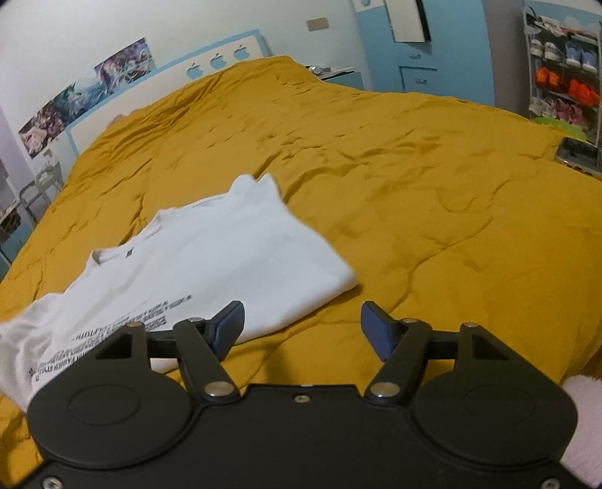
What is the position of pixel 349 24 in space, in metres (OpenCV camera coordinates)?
(0.381, -1.743, 1.668)

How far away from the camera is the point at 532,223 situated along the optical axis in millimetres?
171

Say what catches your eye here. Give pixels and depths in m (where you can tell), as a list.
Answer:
- phone (579,154)
- small white T-shirt (211,263): 0.264 m
- blue cabinet (425,56): 1.304 m
- white-and-blue headboard (169,87): 1.478 m
- shoe rack (560,63)
- mustard-yellow bedspread (414,180): 0.273 m

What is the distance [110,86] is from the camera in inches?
52.29

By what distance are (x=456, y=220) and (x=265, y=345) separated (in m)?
0.179

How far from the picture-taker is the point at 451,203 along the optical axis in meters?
0.226

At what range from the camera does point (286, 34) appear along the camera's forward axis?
1592mm

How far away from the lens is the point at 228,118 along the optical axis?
3.155 ft

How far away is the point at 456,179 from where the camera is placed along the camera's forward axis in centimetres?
25.0

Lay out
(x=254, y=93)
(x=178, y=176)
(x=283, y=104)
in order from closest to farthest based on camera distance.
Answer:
(x=178, y=176), (x=283, y=104), (x=254, y=93)

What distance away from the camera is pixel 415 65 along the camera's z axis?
4.704 feet

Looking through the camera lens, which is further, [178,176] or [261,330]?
[178,176]

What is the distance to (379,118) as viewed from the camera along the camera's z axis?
0.473m

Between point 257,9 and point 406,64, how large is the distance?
111.0cm

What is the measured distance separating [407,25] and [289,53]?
2.846 feet

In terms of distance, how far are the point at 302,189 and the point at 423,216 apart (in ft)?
0.525

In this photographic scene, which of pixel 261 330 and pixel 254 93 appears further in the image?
pixel 254 93

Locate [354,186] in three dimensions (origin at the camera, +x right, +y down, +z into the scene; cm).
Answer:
(5.9, -6.5, 29.9)
